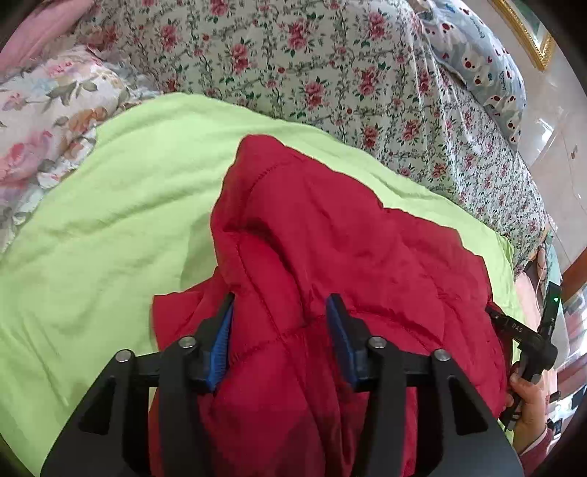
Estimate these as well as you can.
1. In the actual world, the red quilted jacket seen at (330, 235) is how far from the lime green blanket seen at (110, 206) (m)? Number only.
0.236
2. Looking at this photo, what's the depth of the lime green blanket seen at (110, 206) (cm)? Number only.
19.9
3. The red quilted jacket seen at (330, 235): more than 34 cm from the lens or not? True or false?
False.
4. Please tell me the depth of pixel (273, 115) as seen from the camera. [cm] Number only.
37.2
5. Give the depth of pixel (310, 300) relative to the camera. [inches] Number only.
4.7
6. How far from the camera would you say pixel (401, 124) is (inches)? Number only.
14.6
